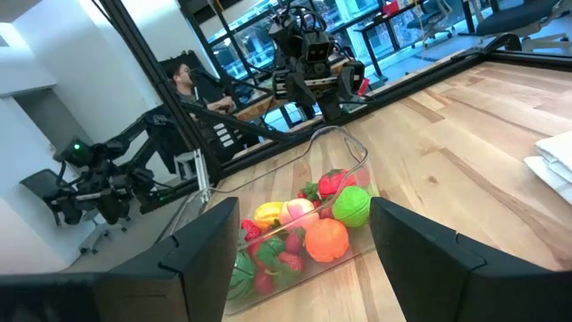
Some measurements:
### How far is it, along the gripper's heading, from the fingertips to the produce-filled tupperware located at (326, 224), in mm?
Around 166 millimeters to go.

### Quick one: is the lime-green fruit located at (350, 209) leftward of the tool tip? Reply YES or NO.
NO

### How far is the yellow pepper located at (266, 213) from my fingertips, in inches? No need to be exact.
The fingertips are 11 inches from the yellow pepper located at (266, 213).

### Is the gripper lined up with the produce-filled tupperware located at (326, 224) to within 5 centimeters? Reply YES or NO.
NO

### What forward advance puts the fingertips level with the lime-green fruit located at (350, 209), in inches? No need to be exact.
Looks like 7 inches.

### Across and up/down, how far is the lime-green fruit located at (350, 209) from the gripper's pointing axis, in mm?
In the gripper's frame, pointing the fingers straight at the lime-green fruit located at (350, 209) calls for a shift of 58 millimeters right and 99 millimeters down.

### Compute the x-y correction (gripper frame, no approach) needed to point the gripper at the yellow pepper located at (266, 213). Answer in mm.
The alignment correction needed for the yellow pepper located at (266, 213) in the tool frame is 33 millimeters left and 139 millimeters down.

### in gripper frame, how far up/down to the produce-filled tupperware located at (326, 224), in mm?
The up/down offset of the produce-filled tupperware located at (326, 224) from the tool axis, in the end effector's frame, is 115 millimeters down.

